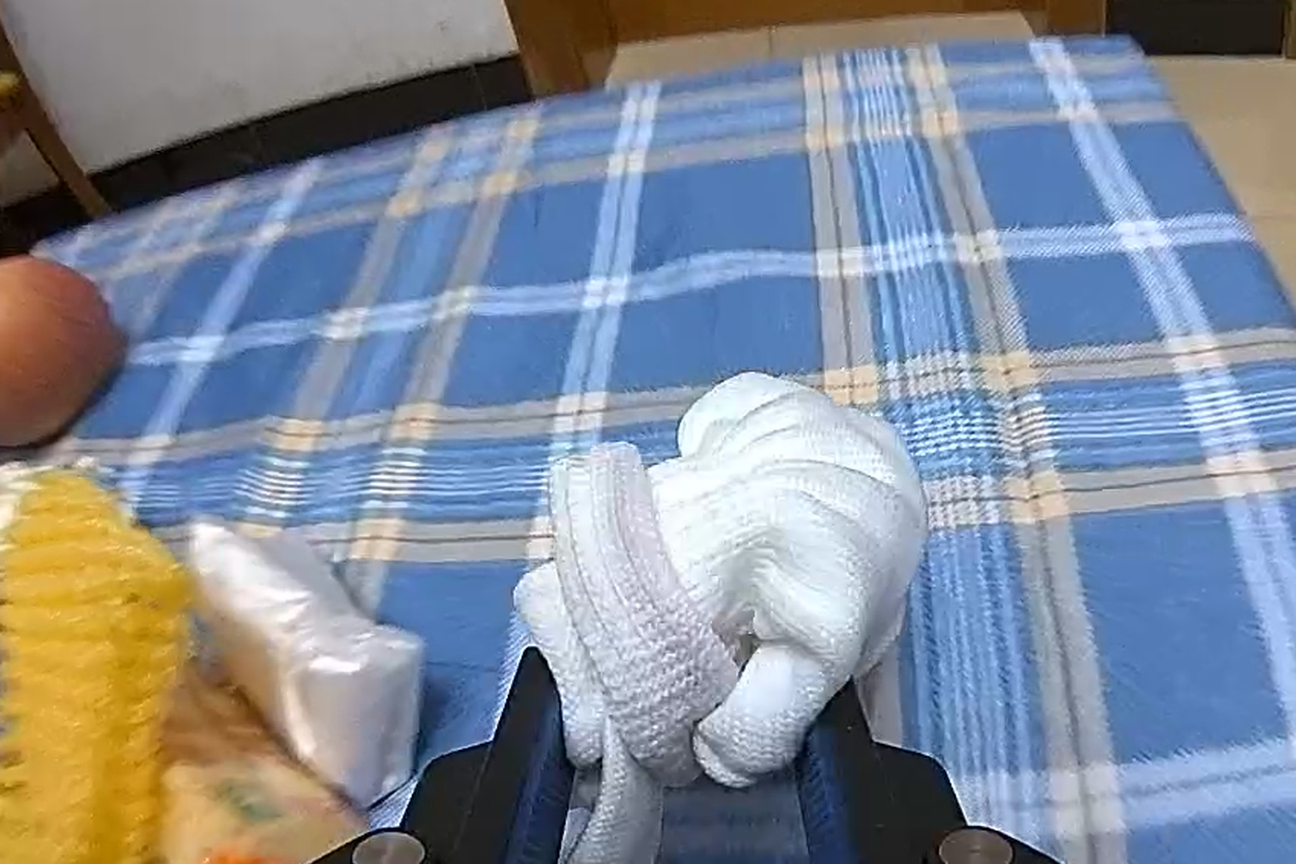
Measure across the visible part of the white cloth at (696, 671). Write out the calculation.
Real span ≈ 3.4 cm
Opposite edges: (552, 535), (790, 761)
Span in pixels = √((790 − 552)² + (761 − 535)²) = 328 px
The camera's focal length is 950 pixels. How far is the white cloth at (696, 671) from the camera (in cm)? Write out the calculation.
Depth = focal length × real span ÷ span in pixels = 950 × 3.4 ÷ 328 = 9.8 cm
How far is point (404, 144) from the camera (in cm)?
36.2
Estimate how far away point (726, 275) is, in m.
0.256
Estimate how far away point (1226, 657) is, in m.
0.151
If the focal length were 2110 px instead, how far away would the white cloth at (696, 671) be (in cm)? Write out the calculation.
Depth = focal length × real span ÷ span in pixels = 2110 × 3.4 ÷ 328 = 21.9 cm
